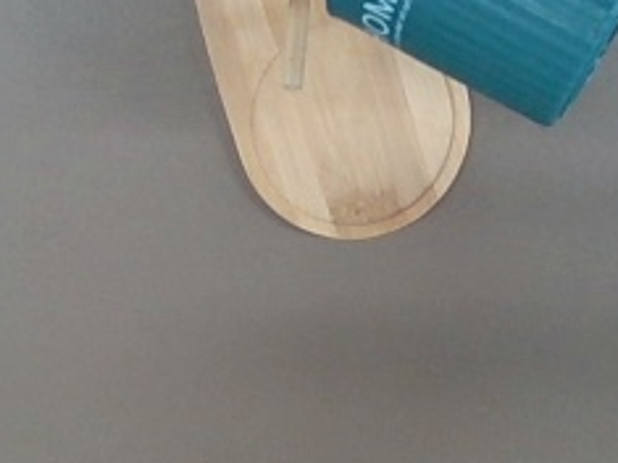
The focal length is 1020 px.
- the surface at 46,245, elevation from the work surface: 0.0 cm.
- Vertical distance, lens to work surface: 60.1 cm.
